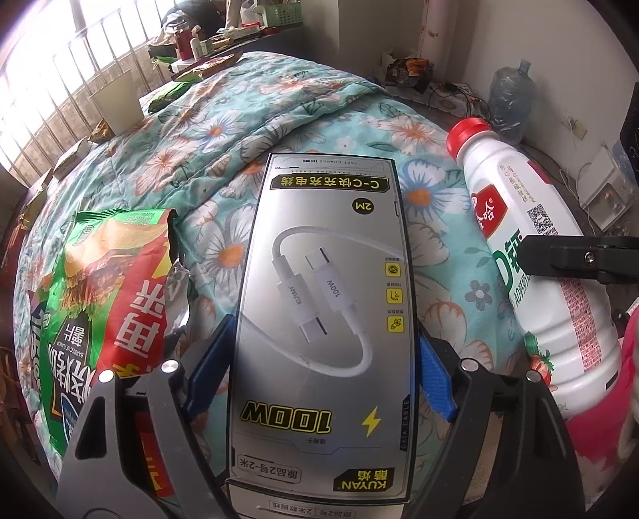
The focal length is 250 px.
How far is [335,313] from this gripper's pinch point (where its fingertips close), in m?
0.033

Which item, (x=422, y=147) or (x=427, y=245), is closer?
(x=427, y=245)

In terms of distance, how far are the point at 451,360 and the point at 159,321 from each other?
0.133 meters

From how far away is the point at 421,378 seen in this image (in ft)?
0.280

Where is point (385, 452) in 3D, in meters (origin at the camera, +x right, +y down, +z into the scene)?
(0.024, 0.076, 0.069)

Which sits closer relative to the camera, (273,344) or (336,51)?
(273,344)

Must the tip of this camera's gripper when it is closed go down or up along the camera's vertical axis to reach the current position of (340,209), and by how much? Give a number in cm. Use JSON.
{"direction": "up", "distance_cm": 5.8}

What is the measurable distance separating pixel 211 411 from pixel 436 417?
0.388 ft

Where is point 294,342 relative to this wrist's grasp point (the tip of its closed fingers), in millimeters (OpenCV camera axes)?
(-11, 1, -37)

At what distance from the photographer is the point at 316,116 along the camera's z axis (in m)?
0.199

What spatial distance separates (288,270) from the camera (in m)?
0.110

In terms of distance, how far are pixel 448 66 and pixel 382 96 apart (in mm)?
1466

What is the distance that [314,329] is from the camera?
9.6 cm

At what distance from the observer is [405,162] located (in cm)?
17.4

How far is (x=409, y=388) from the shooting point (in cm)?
8.2

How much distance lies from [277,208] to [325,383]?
0.289 feet

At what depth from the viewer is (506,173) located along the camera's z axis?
10.7 cm

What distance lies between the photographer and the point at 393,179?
13.7 cm

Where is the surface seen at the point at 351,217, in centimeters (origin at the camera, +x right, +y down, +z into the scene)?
(1.5, -1.9, 12.3)

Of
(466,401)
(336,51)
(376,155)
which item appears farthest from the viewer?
(336,51)

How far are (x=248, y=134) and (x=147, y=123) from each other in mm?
175

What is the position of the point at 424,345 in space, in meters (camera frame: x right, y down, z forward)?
(0.042, 0.037, 0.088)

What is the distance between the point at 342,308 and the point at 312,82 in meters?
0.251

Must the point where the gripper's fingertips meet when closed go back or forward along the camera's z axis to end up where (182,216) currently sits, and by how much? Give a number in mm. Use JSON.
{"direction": "forward", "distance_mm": 33}

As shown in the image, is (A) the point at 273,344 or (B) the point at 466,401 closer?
(B) the point at 466,401

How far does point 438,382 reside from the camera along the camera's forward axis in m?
0.070

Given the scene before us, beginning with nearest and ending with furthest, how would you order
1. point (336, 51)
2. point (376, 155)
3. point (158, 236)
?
point (158, 236), point (376, 155), point (336, 51)
